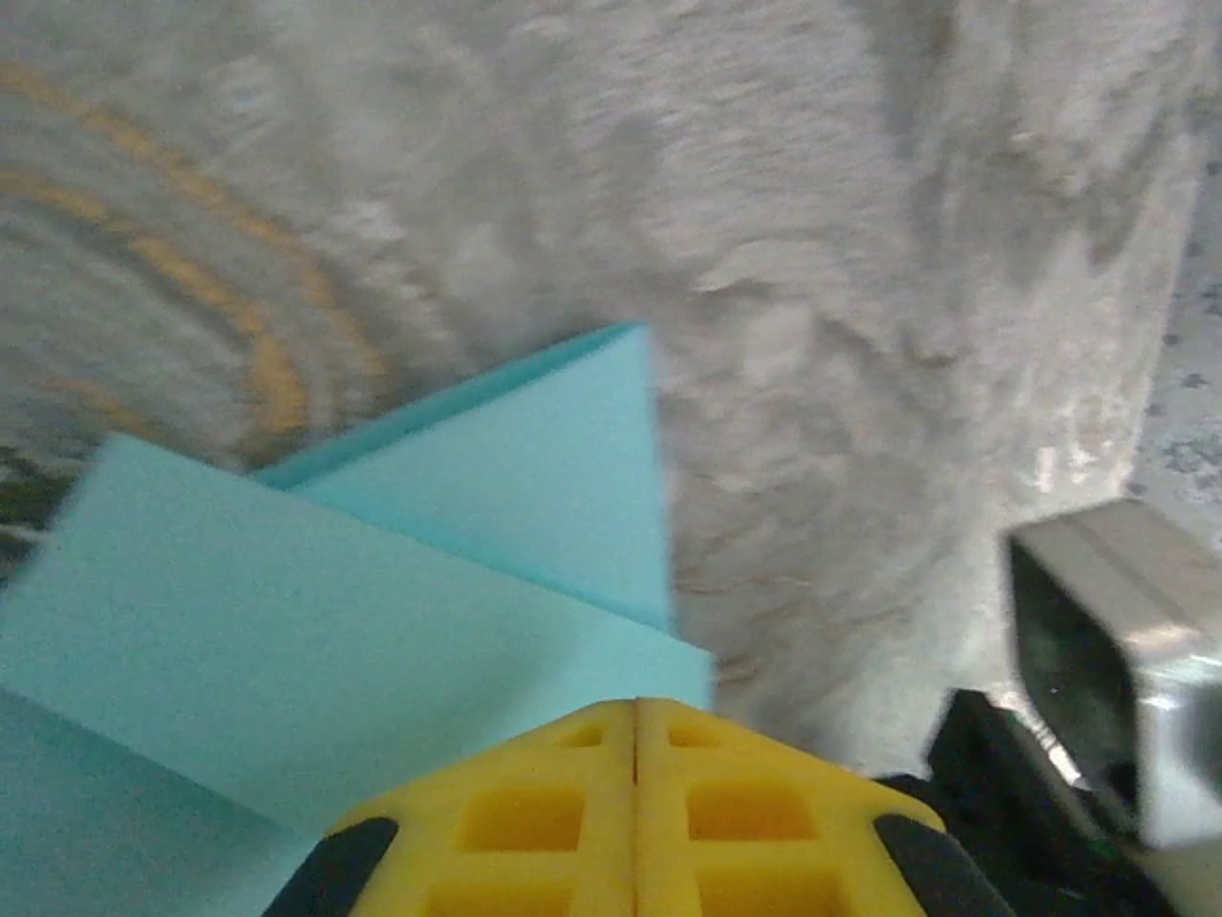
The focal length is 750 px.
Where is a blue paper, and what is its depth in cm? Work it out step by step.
Pixel: (298, 658)
Edge pixels: (291, 825), (398, 535)
Size in the image = √((398 − 291)² + (825 − 535)²) = 309 px
True size ≈ 3.1 cm
Distance = focal length × true size ÷ size in the image = 750 × 3.1 ÷ 309 = 7.5 cm
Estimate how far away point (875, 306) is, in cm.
16.6
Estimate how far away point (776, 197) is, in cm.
12.8
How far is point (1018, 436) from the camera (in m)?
0.274
